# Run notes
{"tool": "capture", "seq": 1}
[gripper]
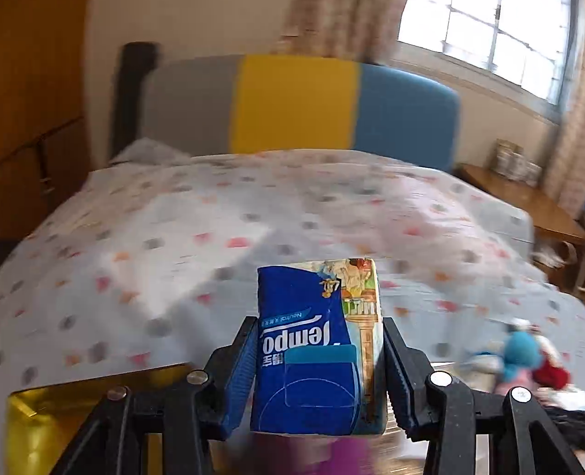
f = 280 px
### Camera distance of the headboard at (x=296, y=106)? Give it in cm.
82.1 centimeters

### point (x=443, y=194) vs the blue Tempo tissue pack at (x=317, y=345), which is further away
point (x=443, y=194)

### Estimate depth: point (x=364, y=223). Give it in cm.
60.6 centimeters

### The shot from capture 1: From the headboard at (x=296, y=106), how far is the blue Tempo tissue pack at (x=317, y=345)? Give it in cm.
85.6 centimeters

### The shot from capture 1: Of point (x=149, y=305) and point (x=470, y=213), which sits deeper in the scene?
point (x=470, y=213)

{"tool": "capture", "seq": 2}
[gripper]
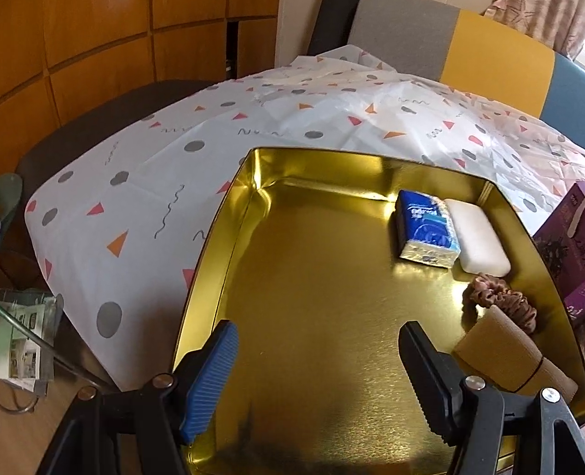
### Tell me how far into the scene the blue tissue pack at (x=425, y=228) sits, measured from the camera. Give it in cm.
22.4 centimeters

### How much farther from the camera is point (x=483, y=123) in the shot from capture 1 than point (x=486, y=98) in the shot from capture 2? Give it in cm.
32.1 centimeters

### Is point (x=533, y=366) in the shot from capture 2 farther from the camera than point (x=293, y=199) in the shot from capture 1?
no

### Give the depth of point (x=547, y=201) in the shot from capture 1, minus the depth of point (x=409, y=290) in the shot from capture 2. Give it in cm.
71.4 centimeters

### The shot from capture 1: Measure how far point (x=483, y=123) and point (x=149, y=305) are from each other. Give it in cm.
144.0 centimeters

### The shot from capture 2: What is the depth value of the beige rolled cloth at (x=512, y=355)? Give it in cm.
13.9 centimeters

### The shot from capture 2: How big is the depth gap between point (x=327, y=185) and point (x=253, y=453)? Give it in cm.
17.2 centimeters

